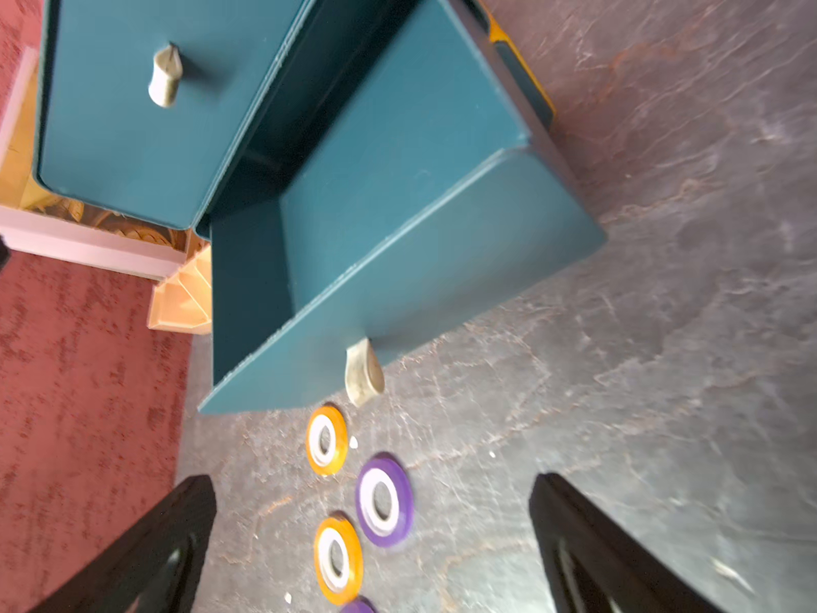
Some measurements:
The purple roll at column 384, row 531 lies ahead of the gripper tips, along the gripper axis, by 9 cm.
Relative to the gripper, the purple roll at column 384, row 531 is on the right.
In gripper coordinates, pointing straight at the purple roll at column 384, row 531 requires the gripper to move down.
